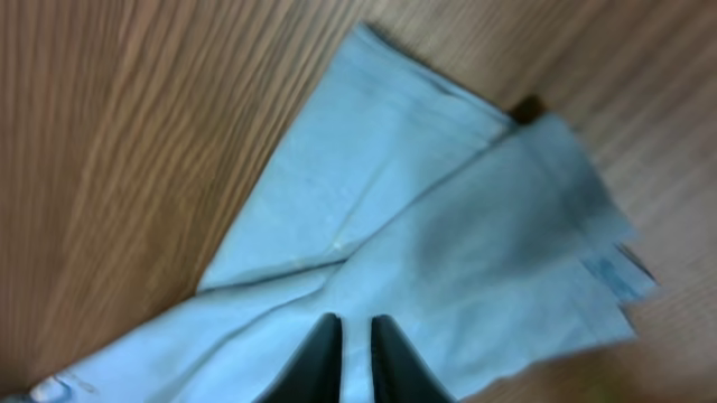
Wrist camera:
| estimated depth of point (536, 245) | 164 millimeters |
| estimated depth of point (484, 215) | 167 millimeters |
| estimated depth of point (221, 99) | 180 millimeters |
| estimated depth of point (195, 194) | 209 millimeters |
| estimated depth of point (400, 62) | 151 millimeters |
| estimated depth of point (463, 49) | 144 millimeters |
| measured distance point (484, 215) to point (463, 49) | 73 millimeters |
